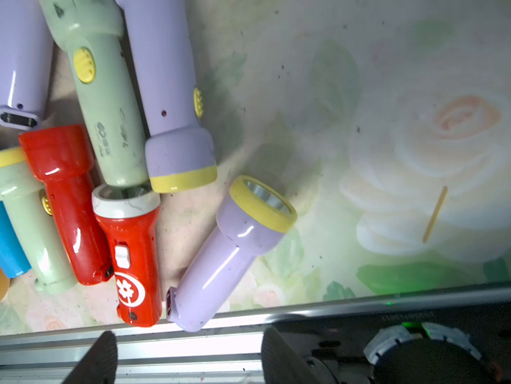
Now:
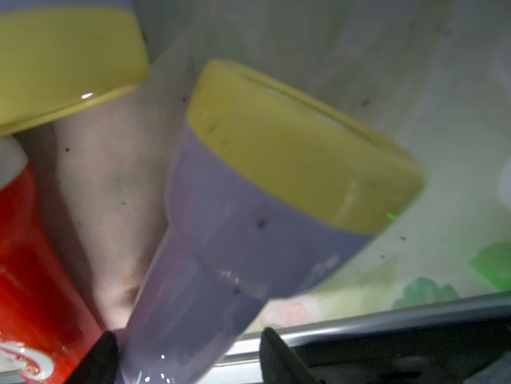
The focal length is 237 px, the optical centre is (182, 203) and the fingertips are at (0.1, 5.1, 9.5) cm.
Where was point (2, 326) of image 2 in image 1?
[134, 265]
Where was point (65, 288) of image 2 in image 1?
[156, 259]
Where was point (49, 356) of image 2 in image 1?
[145, 291]
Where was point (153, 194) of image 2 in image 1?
[205, 219]
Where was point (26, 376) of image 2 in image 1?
[126, 303]
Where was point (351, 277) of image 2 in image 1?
[299, 277]
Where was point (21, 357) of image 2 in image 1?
[134, 287]
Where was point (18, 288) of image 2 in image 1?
[144, 251]
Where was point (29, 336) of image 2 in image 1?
[142, 274]
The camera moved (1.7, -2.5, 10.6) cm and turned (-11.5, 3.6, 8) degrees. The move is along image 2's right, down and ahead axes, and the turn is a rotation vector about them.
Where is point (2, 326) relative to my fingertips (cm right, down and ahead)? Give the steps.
In image 1: (134, 265)
Lens distortion: small
Without the rotation = (134, 265) rotated by (11.5, -3.6, -8) degrees = (126, 224)
Shift in x = 126 - 2 = 124 px
Pixels from centre = 126 - 182 = -56 px
Depth = (focal length · move right - pixels from centre · move ahead) / shift = (237 · 1.7 - (-56) · 10.6) / 124 = (402.9 - (-593.6)) / 124 = 996.5 / 124 = 8.0 cm
Right of the camera ≈ -6.2 cm
Down from the camera ≈ 3.9 cm
Offset = (right, down, depth) - fingertips = (-6.2, 3.9, 8.0) - (0.1, 5.1, 9.5) = (-6.3, -1.2, -1.5) cm
Between the fingers? no
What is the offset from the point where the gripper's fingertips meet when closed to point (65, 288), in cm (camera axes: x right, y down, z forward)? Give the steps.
In image 1: (156, 259)
Lens distortion: small
Without the rotation = (156, 259) rotated by (11.5, -3.6, -8) degrees = (146, 215)
Shift in x = 146 - 65 = 81 px
Pixels from centre = 146 - 182 = -36 px
Depth = (focal length · move right - pixels from centre · move ahead) / shift = (237 · 1.7 - (-36) · 10.6) / 81 = (402.9 - (-381.6)) / 81 = 784.5 / 81 = 9.7 cm
Right of the camera ≈ -4.8 cm
Down from the camera ≈ 3.2 cm
Offset = (right, down, depth) - fingertips = (-4.8, 3.2, 9.7) - (0.1, 5.1, 9.5) = (-4.9, -1.9, 0.2) cm
Between the fingers? maybe
